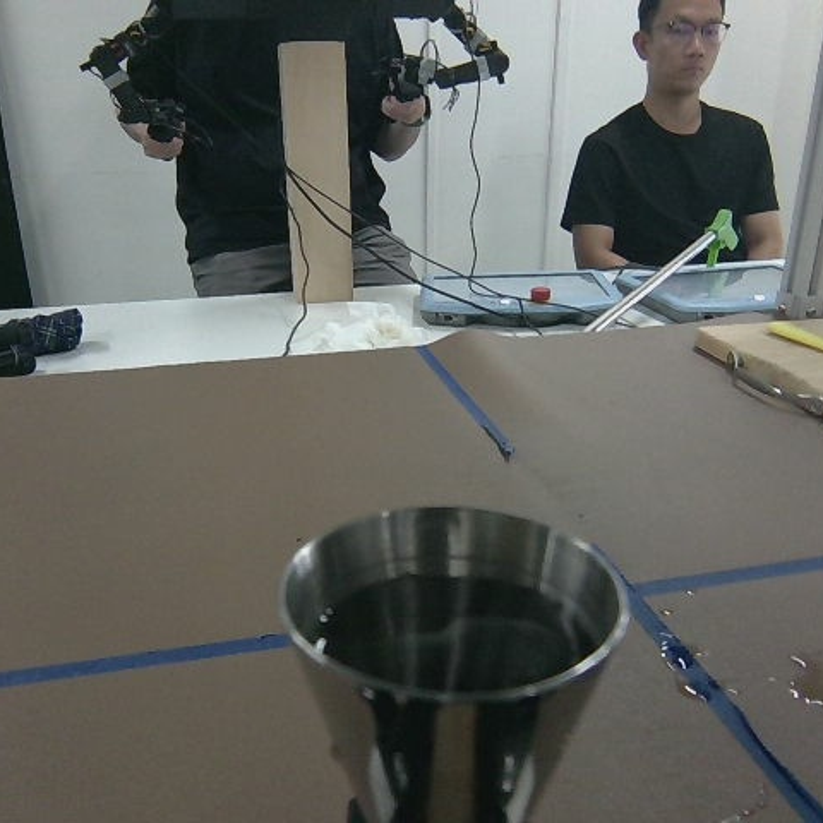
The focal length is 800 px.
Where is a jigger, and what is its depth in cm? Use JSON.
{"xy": [453, 633], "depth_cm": 12.7}
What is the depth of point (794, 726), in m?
0.293
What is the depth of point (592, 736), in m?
0.291
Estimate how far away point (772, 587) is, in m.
0.374
